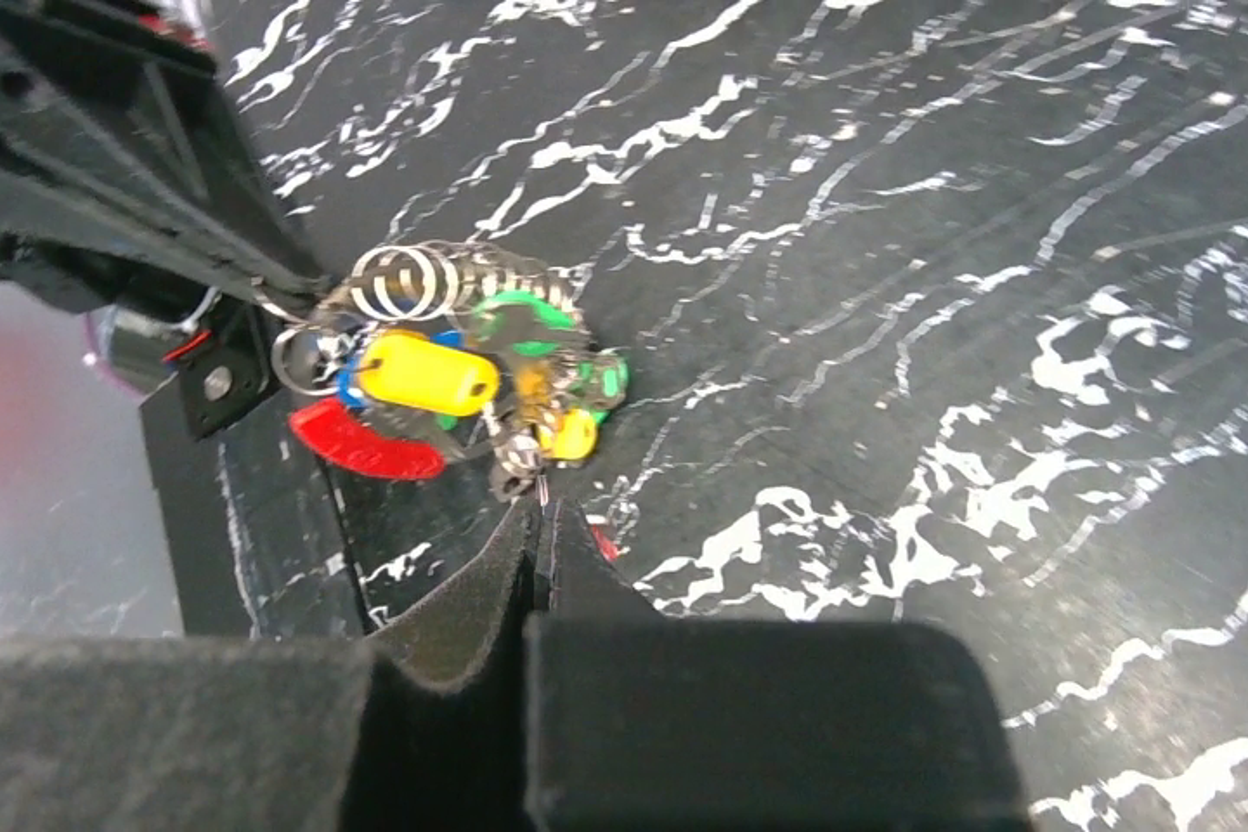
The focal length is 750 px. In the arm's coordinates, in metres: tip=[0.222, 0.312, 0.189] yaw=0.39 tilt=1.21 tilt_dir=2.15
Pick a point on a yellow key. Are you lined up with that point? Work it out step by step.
Yellow key: at (416, 373)
Where the gripper would land, going straight down: (749, 581)
Offset right in the image ≈ -0.069 m
Offset up in the image ≈ 0.056 m
Image right, in the arm's axes = (cos(yaw), sin(yaw)) = (cos(0.39), sin(0.39)) = (0.925, 0.380)
Image up, in the arm's axes = (-sin(yaw), cos(yaw)) = (-0.380, 0.925)
Move = offset right * image right + offset up * image up = -0.069 * (0.925, 0.380) + 0.056 * (-0.380, 0.925) = (-0.085, 0.026) m
Goal = tip + move = (0.222, 0.312) + (-0.085, 0.026) = (0.137, 0.338) m
Length of the move = sqrt((-0.085)^2 + 0.026^2) = 0.089 m
Lined up (within 0.02 m)? 0.089 >= 0.02, so no
